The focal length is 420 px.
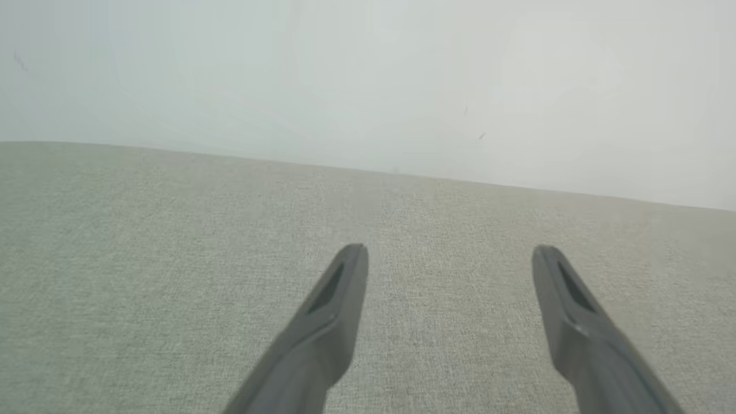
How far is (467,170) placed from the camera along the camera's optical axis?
655 mm

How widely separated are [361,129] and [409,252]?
1.173 feet

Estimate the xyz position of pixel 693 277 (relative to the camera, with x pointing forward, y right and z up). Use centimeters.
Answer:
(30.8, 28.2, -6.0)

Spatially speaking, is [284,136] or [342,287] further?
[284,136]

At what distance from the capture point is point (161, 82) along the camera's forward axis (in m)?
0.59

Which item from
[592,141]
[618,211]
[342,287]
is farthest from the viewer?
[592,141]

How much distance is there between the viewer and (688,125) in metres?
0.63

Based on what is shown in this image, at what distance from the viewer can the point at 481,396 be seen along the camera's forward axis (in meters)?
0.20

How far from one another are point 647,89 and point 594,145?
11.5 centimetres

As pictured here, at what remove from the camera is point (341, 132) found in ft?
2.06

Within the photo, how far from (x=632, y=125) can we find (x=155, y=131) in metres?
0.72

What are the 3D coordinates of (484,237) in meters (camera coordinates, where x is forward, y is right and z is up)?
(0.331, 0.097, -0.024)

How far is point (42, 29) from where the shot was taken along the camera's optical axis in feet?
1.84

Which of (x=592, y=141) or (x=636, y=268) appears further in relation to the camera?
(x=592, y=141)

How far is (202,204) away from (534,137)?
50.4cm

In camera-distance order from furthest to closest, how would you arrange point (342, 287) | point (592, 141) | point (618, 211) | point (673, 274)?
point (592, 141) > point (618, 211) > point (673, 274) > point (342, 287)

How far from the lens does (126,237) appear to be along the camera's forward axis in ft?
0.96

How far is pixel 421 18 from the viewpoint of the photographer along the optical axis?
55.9cm

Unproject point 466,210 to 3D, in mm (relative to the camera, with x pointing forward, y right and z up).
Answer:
(373, 92, -3)

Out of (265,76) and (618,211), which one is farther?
(265,76)

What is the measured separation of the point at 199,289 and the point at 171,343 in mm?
40

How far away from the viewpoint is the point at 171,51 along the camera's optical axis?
0.57 metres

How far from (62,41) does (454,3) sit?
1.612ft
